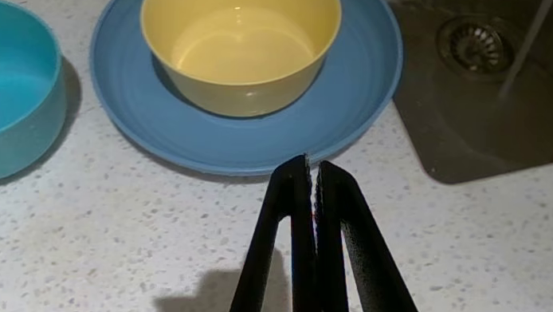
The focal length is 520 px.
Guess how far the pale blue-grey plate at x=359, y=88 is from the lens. roughly 0.355 m
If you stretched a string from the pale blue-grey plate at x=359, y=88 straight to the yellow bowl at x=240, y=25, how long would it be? roughly 0.104 m
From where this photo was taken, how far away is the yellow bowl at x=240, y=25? roughly 0.393 m
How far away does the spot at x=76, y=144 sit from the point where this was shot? roughly 0.344 m
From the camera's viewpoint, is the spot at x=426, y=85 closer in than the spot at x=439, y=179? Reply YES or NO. NO
